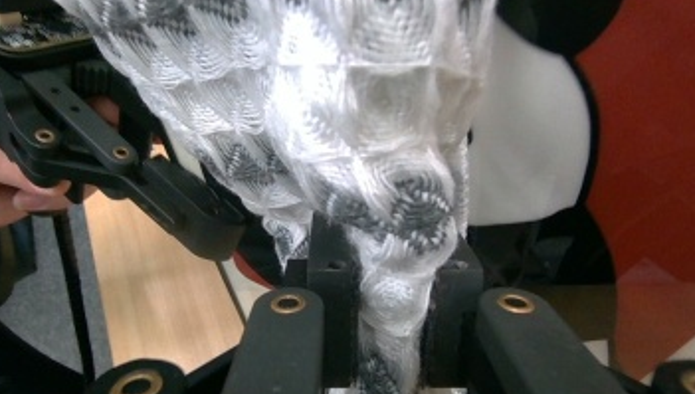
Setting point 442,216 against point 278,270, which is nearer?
point 442,216

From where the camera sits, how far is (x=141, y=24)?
7.5 cm

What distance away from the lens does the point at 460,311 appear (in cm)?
7.7

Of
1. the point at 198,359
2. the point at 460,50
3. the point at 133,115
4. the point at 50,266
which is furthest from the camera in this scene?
the point at 50,266

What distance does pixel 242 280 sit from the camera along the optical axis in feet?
0.595

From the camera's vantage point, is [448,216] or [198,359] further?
[198,359]

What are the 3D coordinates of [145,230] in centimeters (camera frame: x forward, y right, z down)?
(39.3, -18.8, 3.1)

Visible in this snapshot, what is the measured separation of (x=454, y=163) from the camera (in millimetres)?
76

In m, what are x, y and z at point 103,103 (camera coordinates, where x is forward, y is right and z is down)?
(0.175, -0.100, -0.038)

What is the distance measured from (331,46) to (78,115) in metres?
0.121

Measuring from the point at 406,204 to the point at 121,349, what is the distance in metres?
0.353

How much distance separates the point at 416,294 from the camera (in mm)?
76

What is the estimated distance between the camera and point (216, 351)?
1.062 ft

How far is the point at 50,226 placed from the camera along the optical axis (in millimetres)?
1271

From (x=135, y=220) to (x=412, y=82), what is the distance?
399 mm

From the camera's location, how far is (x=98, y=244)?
0.396 metres

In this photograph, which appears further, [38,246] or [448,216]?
[38,246]

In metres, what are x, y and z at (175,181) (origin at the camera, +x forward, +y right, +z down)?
(0.144, -0.058, -0.005)

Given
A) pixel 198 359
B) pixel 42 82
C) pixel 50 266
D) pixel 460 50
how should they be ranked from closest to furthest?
pixel 460 50 → pixel 42 82 → pixel 198 359 → pixel 50 266

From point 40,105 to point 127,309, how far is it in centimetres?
26.0

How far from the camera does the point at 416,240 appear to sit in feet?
0.239

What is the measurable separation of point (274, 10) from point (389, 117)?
0.024 metres
